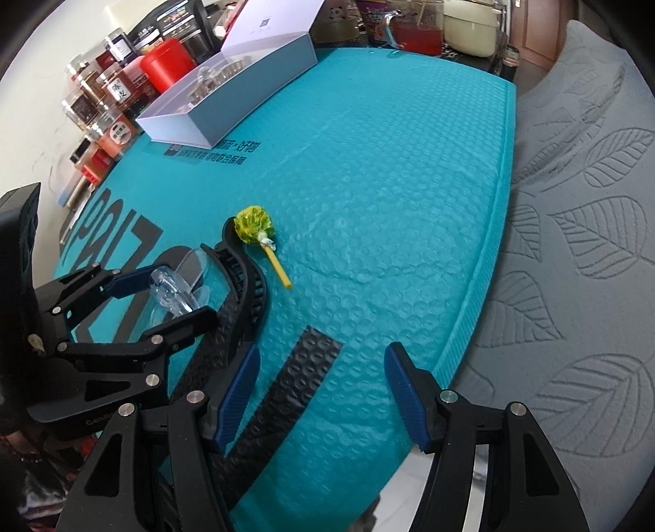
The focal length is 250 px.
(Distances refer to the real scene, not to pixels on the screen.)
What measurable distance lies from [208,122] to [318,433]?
0.999 ft

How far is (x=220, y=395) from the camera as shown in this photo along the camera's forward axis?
7.5cm

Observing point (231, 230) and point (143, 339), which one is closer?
point (143, 339)

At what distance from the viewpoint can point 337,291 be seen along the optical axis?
14.6cm

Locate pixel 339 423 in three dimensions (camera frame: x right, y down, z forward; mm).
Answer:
(9, 76, 117)

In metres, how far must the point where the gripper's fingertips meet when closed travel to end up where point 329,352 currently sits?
0.007

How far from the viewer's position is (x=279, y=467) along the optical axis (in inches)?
4.44

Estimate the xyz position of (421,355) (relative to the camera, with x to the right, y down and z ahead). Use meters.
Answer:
(0.051, 0.039, 0.119)

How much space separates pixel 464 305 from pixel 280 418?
119mm

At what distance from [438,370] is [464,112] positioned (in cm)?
22.4

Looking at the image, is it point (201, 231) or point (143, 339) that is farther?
point (201, 231)

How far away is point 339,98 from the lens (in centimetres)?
22.3

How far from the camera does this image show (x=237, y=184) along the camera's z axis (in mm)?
204

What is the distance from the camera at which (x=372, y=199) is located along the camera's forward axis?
16.3 centimetres

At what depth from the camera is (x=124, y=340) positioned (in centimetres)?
17.7

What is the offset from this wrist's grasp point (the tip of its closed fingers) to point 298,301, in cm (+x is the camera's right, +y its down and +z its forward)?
(-1.5, -2.3, 2.1)

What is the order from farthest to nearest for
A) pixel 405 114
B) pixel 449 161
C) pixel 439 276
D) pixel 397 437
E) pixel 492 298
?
pixel 492 298 > pixel 405 114 > pixel 449 161 > pixel 439 276 > pixel 397 437

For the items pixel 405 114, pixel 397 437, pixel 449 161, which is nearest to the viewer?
pixel 397 437

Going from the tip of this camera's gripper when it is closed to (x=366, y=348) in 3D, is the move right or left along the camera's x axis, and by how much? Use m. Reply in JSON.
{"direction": "right", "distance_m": 0.022}

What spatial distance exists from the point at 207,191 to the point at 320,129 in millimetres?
121

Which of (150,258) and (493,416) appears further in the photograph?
(150,258)

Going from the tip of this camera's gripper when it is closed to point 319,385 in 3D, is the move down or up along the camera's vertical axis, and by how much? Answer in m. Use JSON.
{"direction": "down", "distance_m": 0.021}

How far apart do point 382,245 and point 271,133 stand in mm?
174

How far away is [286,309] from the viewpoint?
150 millimetres

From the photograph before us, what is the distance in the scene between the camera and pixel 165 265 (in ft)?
0.564

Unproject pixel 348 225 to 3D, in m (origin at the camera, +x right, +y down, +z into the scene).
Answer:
(0.017, -0.035, 0.160)

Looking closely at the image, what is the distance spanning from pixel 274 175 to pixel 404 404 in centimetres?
18.9
